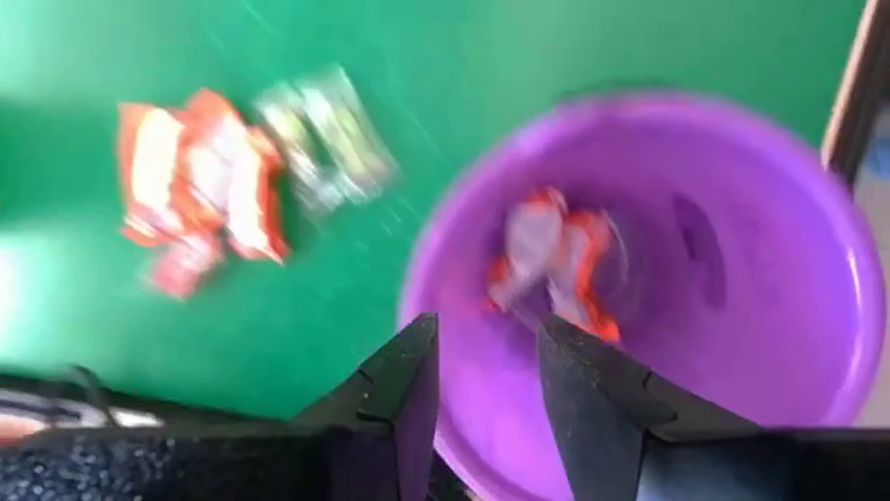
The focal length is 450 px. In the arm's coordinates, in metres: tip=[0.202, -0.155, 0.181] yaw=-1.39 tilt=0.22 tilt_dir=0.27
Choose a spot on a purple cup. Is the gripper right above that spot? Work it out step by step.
Purple cup: at (748, 304)
Spot straight below the gripper: (471, 246)
Gap right in the picture: about 0.124 m
Gap up in the picture: about -0.017 m
Picture right, in the arm's axes = (cos(yaw), sin(yaw)) = (cos(-1.39), sin(-1.39)) = (0.180, -0.984)
Picture up, in the arm's axes = (-sin(yaw), cos(yaw)) = (0.984, 0.180)
Move = gap right * picture right + gap up * picture up = 0.124 * (0.180, -0.984) + (-0.017) * (0.984, 0.180) = (0.006, -0.125) m
Goal = tip + move = (0.202, -0.155) + (0.006, -0.125) = (0.208, -0.280) m
Length of the move = sqrt(0.006^2 + (-0.125)^2) = 0.125 m
Lined up (within 0.02 m)? 0.125 >= 0.02, so no
